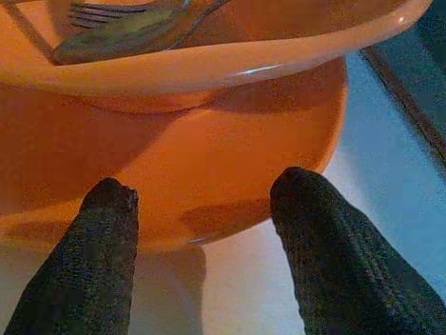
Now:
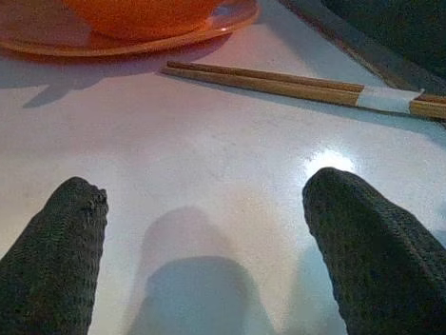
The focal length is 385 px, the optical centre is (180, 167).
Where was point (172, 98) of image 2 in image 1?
out of view
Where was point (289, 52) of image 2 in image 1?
hidden
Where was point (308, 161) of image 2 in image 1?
out of view
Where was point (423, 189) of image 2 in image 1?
out of view
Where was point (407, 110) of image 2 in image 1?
out of view
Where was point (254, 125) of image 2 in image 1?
out of view
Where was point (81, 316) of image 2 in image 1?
on the gripper
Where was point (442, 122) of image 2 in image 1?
out of view
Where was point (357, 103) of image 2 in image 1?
out of view
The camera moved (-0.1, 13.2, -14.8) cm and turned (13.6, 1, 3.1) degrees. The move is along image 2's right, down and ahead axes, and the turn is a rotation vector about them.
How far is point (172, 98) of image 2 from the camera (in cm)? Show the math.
In image 1: out of view, so can't triangulate
Estimated depth ≈ 20.5 cm
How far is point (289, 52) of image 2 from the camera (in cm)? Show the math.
In image 1: hidden, so can't triangulate
Estimated depth ≈ 24.8 cm
